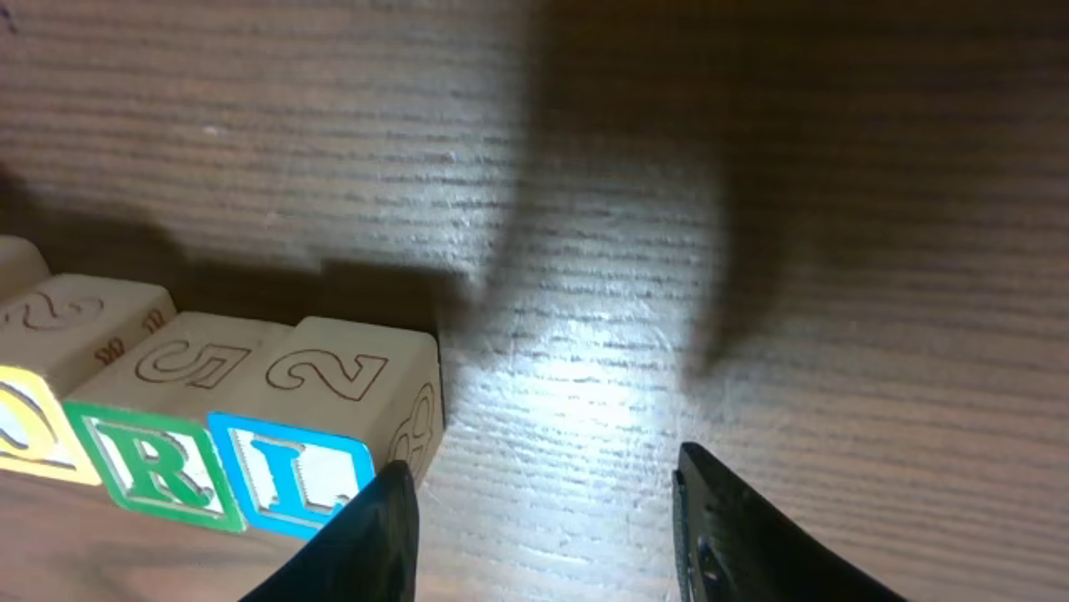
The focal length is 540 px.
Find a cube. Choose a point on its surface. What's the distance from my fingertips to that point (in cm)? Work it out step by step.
Where the fingertips would meet: pixel (528, 498), depth ≈ 9.5 cm
Cube: pixel (142, 403), depth ≈ 9.5 cm
Forward = object depth - fingertip depth = 9.5 - 9.5 = 0.0 cm
Right of the fingertips ≈ -6.8 cm
Down from the fingertips ≈ -1.6 cm
Straight-line distance = sqrt(forward^2 + right^2 + down^2) = sqrt(0.0^2 + (-6.8)^2 + (-1.6)^2) = 7.0 cm
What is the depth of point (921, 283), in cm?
8.8
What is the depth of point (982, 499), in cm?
10.7
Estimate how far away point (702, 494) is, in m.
0.076
